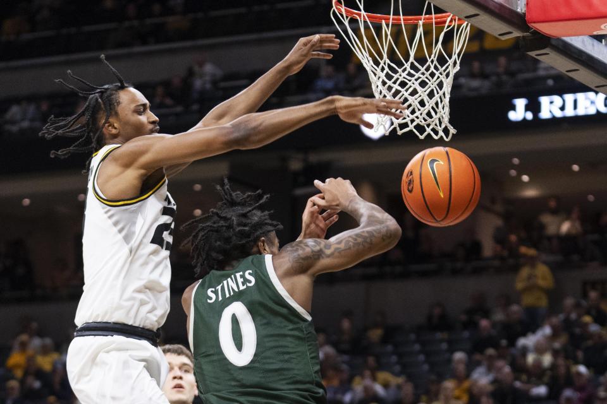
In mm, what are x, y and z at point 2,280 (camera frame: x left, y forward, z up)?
(5530, 18219, -1445)

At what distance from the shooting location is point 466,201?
5359 millimetres

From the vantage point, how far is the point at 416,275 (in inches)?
614

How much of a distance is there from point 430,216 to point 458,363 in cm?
632

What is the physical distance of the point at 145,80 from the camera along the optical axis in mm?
18484

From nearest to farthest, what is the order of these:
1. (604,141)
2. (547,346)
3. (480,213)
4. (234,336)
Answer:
(234,336) → (547,346) → (604,141) → (480,213)

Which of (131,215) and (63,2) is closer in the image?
(131,215)

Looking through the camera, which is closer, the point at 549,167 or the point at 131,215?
the point at 131,215

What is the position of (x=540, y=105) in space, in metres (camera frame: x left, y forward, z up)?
(-3.20, 13.36, 1.30)

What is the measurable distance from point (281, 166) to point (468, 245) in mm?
3316

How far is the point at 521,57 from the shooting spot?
14797 millimetres

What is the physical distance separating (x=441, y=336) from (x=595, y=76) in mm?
9128

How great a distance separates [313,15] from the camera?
17031 millimetres

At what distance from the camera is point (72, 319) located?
1717cm

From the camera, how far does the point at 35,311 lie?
1748 cm

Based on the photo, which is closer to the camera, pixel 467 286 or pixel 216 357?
pixel 216 357

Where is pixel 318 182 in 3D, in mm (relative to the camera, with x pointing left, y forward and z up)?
(-57, 3812, 77)

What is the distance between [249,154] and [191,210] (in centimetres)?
486

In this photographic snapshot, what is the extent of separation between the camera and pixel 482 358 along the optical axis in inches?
456

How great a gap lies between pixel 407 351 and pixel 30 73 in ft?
33.0

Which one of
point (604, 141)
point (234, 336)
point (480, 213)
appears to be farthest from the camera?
point (480, 213)

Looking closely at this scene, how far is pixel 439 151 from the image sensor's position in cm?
557

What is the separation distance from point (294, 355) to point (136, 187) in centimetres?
85
